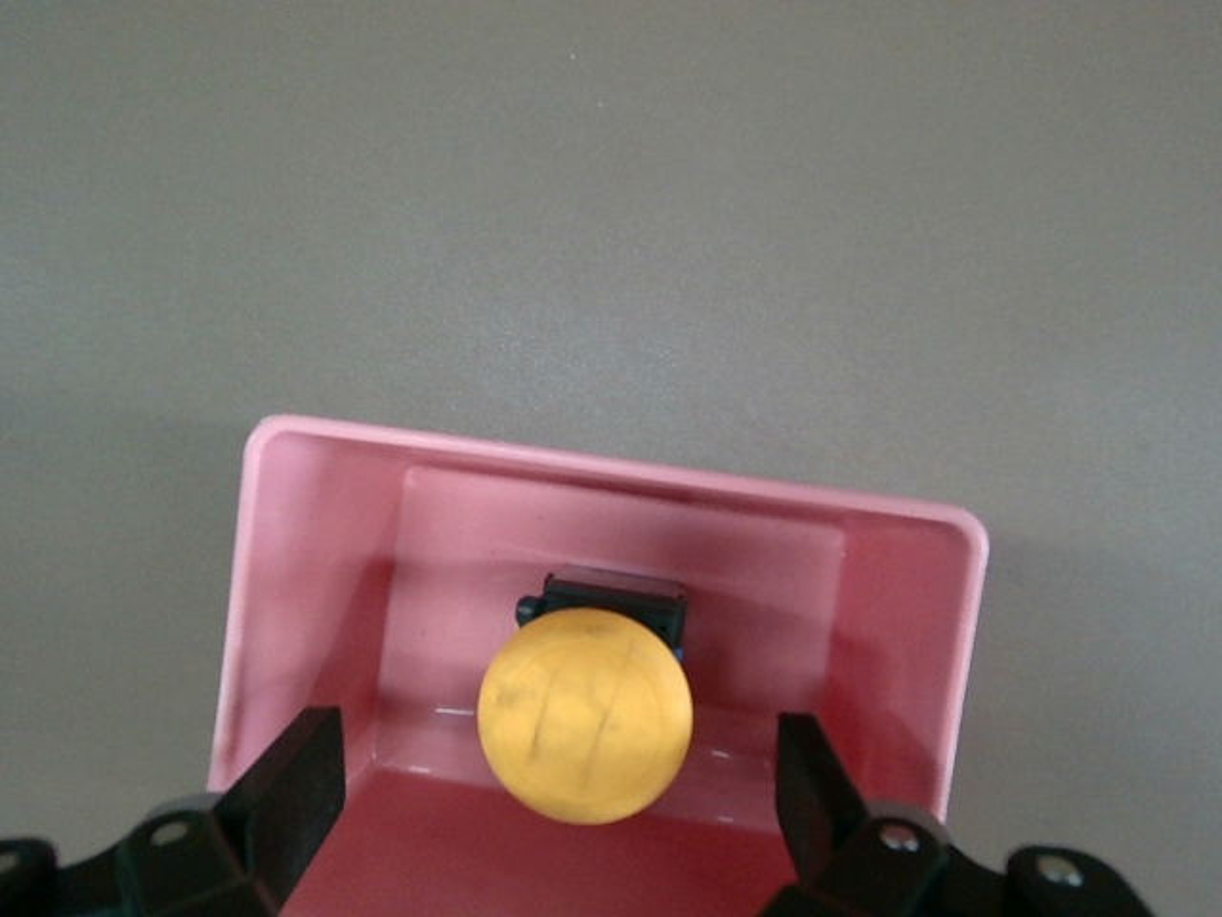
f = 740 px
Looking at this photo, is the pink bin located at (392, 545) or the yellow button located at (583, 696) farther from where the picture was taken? the pink bin
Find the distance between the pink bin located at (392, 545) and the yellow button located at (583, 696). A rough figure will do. 10 cm
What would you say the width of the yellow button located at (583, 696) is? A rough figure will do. 4 cm
